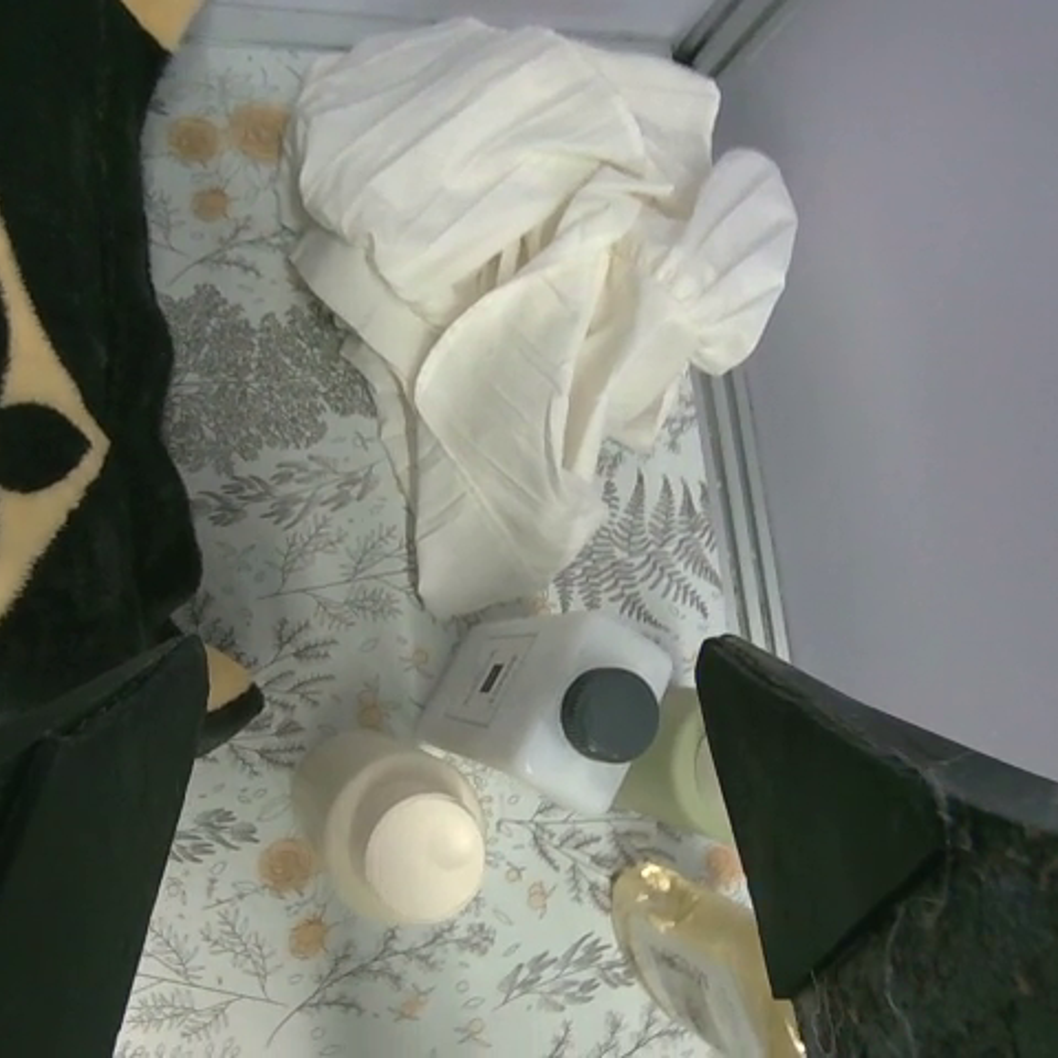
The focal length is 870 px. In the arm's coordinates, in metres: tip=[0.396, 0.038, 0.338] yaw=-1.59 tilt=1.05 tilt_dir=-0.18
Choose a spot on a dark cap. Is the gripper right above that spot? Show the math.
Dark cap: at (609, 704)
Going straight down, the gripper lands at: (292, 662)
Offset right in the picture: about 0.101 m
Offset up in the picture: about -0.016 m
Picture right, in the arm's axes = (cos(yaw), sin(yaw)) = (cos(-1.59), sin(-1.59)) = (-0.019, -1.000)
Picture up, in the arm's axes = (-sin(yaw), cos(yaw)) = (1.000, -0.019)
Move = offset right * picture right + offset up * picture up = 0.101 * (-0.019, -1.000) + (-0.016) * (1.000, -0.019) = (-0.018, -0.101) m
New position = tip + move = (0.396, 0.038) + (-0.018, -0.101) = (0.378, -0.063) m
Distance to move = sqrt((-0.018)^2 + (-0.101)^2) = 0.103 m
Lined up (within 0.02 m)? 0.103 >= 0.02, so no
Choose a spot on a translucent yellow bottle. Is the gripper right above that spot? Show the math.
Translucent yellow bottle: at (693, 946)
Going straight down, the gripper lands at: (292, 662)
Offset right in the picture: about 0.185 m
Offset up in the picture: about -0.135 m
Picture right, in the arm's axes = (cos(yaw), sin(yaw)) = (cos(-1.59), sin(-1.59)) = (-0.019, -1.000)
Picture up, in the arm's axes = (-sin(yaw), cos(yaw)) = (1.000, -0.019)
Move = offset right * picture right + offset up * picture up = 0.185 * (-0.019, -1.000) + (-0.135) * (1.000, -0.019) = (-0.139, -0.182) m
New position = tip + move = (0.396, 0.038) + (-0.139, -0.182) = (0.257, -0.144) m
Distance to move = sqrt((-0.139)^2 + (-0.182)^2) = 0.229 m
Lined up (within 0.02 m)? 0.229 >= 0.02, so no
